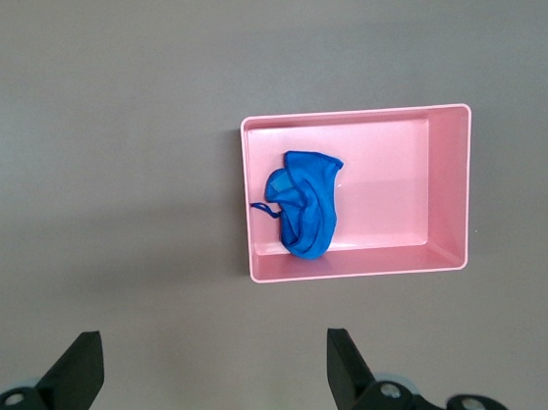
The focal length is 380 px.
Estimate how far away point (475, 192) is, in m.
0.645
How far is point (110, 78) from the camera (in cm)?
61.8
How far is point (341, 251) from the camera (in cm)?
65.4
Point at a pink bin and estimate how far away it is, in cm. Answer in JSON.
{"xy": [402, 182], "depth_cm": 64.2}
